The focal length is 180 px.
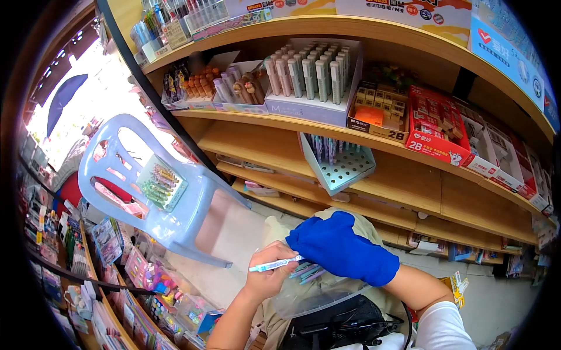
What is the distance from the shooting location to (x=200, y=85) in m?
0.381

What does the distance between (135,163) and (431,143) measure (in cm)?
108.8

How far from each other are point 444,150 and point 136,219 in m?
1.150

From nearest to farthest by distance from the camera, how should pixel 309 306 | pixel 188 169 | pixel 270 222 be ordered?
pixel 309 306 → pixel 270 222 → pixel 188 169

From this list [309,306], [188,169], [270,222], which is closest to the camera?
[309,306]

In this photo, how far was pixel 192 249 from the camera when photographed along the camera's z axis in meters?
0.599

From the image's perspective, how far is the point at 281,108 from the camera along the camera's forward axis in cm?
33.1

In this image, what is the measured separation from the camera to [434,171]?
1.446 ft

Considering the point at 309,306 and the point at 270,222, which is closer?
the point at 309,306

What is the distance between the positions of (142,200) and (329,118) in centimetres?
90.8

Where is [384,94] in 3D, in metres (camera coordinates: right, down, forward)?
(0.189, -0.165, 0.304)

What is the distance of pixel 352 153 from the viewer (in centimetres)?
47.3

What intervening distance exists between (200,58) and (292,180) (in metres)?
0.584

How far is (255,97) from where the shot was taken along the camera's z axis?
1.169 feet

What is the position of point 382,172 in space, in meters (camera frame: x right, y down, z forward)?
(0.264, -0.008, 0.475)

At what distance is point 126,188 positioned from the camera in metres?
0.594

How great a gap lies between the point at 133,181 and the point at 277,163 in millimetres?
725

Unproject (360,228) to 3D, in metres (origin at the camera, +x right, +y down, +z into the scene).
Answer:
(0.192, 0.149, 0.460)

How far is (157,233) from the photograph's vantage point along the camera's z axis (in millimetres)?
567

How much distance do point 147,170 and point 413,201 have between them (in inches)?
38.68

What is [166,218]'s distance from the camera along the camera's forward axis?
0.604 m

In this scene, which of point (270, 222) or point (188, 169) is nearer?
point (270, 222)
